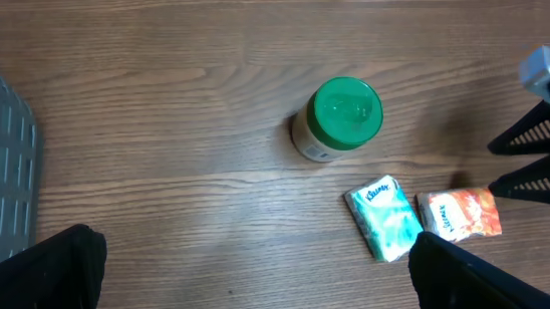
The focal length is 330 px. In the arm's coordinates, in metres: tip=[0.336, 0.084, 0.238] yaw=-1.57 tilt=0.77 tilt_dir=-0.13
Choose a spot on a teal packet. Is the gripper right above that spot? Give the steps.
Teal packet: pixel (385, 217)
Spot straight below the gripper: (222, 235)
Error right in the image ≈ 0.160 m
Error up in the image ≈ 0.019 m
Image right, in the arm's axes = (cos(yaw), sin(yaw)) = (cos(-1.57), sin(-1.57)) = (0.001, -1.000)
Image up, in the arm's axes = (-sin(yaw), cos(yaw)) = (1.000, 0.001)
Move = error right × image right + error up × image up = 0.160 × (0.001, -1.000) + 0.019 × (1.000, 0.001) = (0.019, -0.160) m
New position = tip + move = (0.336, 0.084) + (0.019, -0.160) = (0.355, -0.076) m
Length of the move = √(0.019² + (-0.160)²) = 0.161 m
Lined up (within 0.02 m)? 0.161 ≥ 0.02, so no
